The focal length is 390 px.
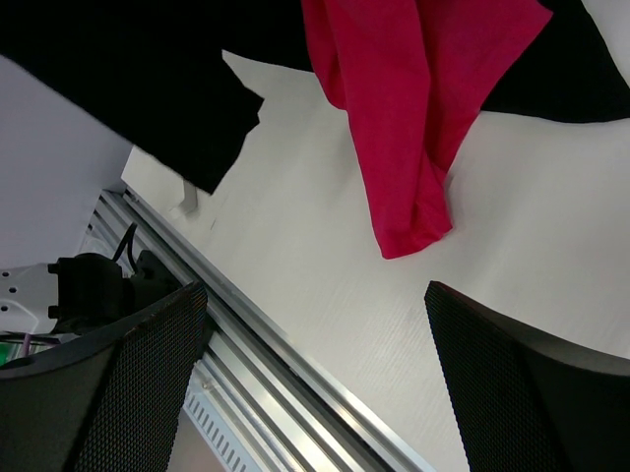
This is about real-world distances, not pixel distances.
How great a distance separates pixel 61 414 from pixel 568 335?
0.949 feet

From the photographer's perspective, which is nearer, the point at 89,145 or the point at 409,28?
the point at 409,28

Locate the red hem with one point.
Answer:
(413, 118)

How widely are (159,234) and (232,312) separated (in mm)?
204

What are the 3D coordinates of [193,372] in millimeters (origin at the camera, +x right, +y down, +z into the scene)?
(-156, 164, 476)

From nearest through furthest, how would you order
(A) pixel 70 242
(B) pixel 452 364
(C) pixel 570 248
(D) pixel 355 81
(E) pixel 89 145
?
1. (B) pixel 452 364
2. (C) pixel 570 248
3. (D) pixel 355 81
4. (E) pixel 89 145
5. (A) pixel 70 242

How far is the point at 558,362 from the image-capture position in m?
0.070

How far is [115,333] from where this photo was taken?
0.093 metres

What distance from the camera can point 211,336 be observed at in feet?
1.533

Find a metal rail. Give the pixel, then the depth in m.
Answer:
(295,354), 0.392 m

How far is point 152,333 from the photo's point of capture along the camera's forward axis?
102mm

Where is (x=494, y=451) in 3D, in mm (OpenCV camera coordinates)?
(43, 51, 92)

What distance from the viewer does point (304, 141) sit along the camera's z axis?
0.426 metres

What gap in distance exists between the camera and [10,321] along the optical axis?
367 millimetres

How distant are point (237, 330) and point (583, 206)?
35.5 cm

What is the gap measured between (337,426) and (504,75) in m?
0.329

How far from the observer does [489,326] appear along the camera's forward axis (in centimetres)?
9.5

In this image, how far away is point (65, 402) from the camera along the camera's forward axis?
0.222ft

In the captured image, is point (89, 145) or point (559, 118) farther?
point (89, 145)
